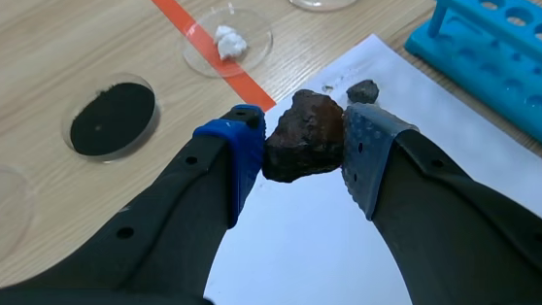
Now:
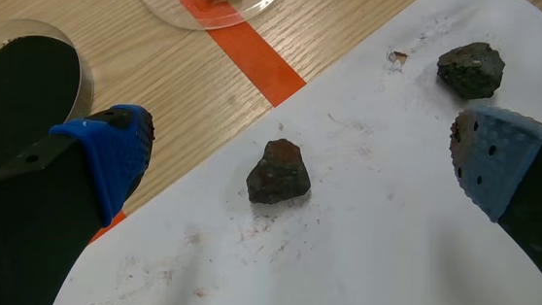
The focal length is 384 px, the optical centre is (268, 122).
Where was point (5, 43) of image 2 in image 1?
[110, 87]
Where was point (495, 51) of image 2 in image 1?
[375, 84]
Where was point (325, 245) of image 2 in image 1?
[283, 183]
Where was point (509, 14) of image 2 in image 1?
[391, 64]
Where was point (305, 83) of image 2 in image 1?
[276, 104]
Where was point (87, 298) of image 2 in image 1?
hidden
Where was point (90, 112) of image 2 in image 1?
[159, 122]
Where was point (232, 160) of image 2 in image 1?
hidden
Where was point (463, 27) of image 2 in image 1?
[365, 72]
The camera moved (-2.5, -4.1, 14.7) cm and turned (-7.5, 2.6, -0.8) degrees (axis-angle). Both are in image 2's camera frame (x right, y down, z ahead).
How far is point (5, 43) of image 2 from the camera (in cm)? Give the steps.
Match in image 1: (110, 87)
Lens distortion: small
Without the rotation = (110, 87) rotated by (7.5, -2.6, 0.8) degrees = (86, 32)
Shift in x = 86 − 5 = 81 px
Pixels from centre = 86 − 268 = -182 px
Depth = (focal length × move right − pixels from centre × move ahead) ÷ shift = (384 × (-2.5) − (-182) × 14.7) ÷ 81 = (-960 − (-2675.4)) ÷ 81 = 1715.4 ÷ 81 = 21.2 cm
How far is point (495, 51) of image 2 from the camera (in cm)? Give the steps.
Match in image 1: (375, 84)
Lens distortion: small
Without the rotation = (375, 84) rotated by (7.5, -2.6, 0.8) degrees = (359, 34)
Shift in x = 359 − 495 = -136 px
Pixels from centre = 359 − 268 = 91 px
Depth = (focal length × move right − pixels from centre × move ahead) ÷ shift = (384 × (-2.5) − 91 × 14.7) ÷ (-136) = (-960 − 1337.7) ÷ (-136) = -2297.7 ÷ (-136) = 16.9 cm
